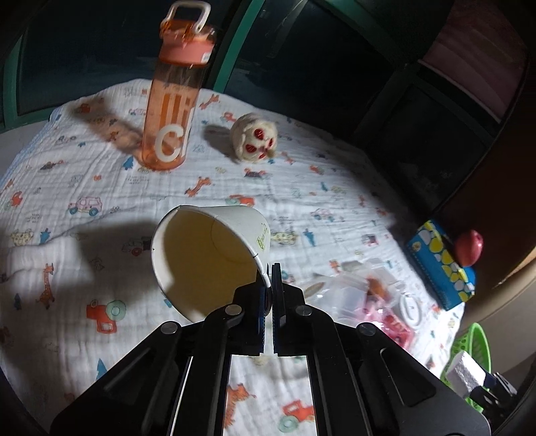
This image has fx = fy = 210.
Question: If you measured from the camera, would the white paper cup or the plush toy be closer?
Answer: white paper cup

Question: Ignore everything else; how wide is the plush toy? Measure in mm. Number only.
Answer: 84

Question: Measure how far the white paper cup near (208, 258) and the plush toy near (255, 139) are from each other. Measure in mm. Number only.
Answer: 238

